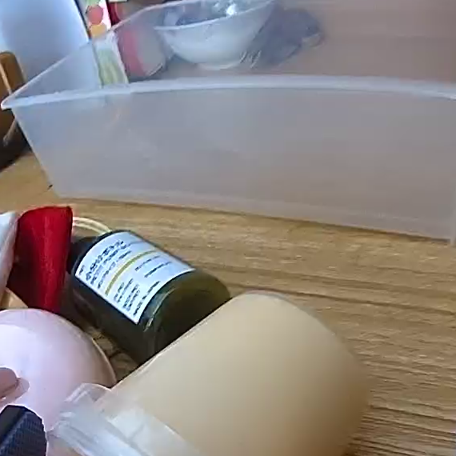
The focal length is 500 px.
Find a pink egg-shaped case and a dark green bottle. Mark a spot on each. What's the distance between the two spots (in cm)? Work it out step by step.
Pink egg-shaped case: pixel (19, 376), depth: about 13.5 cm
Dark green bottle: pixel (147, 288), depth: about 16.1 cm
Gap across the image: about 4.4 cm
Depth gap = 16.1 - 13.5 = 2.6 cm
Distance = sqrt(gap across the image^2 + depth gap^2) = sqrt(4.4^2 + 2.6^2) = 5.1 cm
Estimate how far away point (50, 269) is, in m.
0.19
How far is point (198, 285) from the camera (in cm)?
16.7
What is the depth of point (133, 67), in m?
0.34
